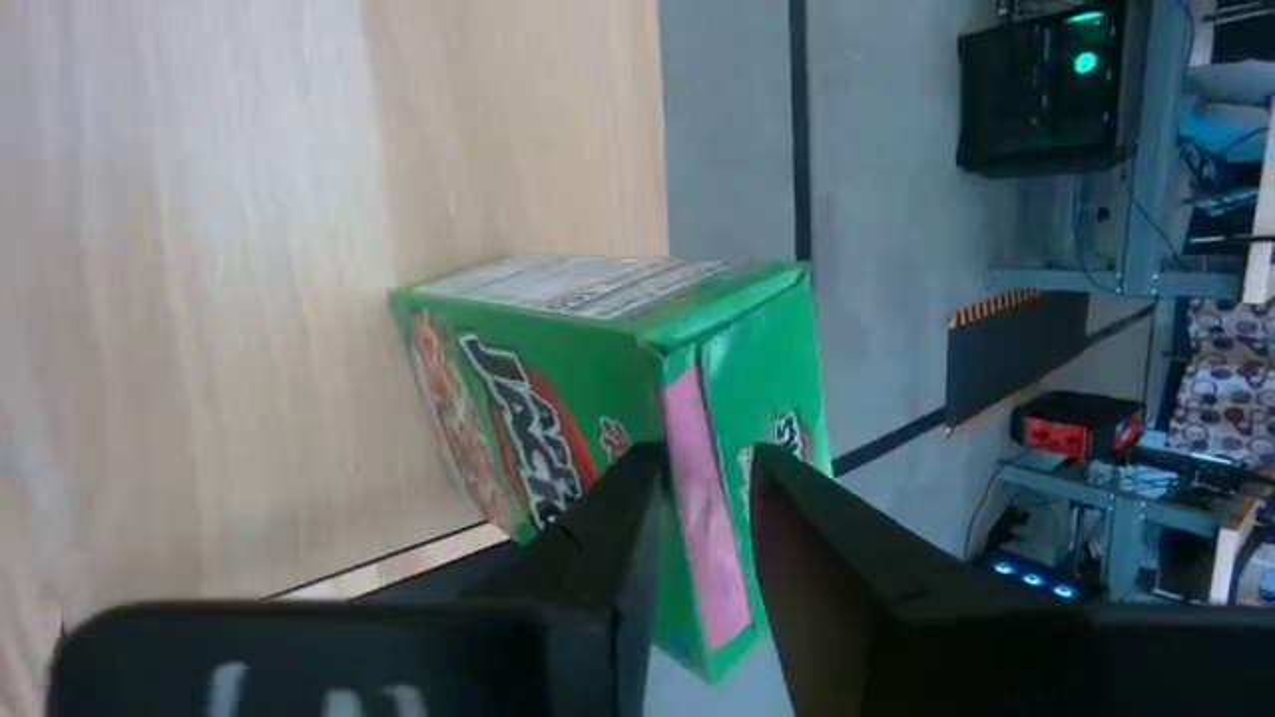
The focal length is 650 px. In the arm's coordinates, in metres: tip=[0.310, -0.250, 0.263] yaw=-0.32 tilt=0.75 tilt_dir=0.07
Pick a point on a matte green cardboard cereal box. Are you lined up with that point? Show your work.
Matte green cardboard cereal box: at (600, 427)
Spot straight below the gripper: (692, 469)
Gap right in the image ≈ -0.005 m
Gap up in the image ≈ 0.005 m
Image right, in the arm's axes = (cos(yaw), sin(yaw)) = (cos(-0.32), sin(-0.32)) = (0.949, -0.315)
Image up, in the arm's axes = (-sin(yaw), cos(yaw)) = (0.315, 0.949)
Move = gap right × image right + gap up × image up = -0.005 × (0.949, -0.315) + 0.005 × (0.315, 0.949) = (-0.003, 0.006) m
Target = tip + move = (0.310, -0.250) + (-0.003, 0.006) = (0.307, -0.244) m
Length of the move = √((-0.003)² + 0.006²) = 0.007 m
Lined up (within 0.02 m)? 0.007 < 0.02, so yes
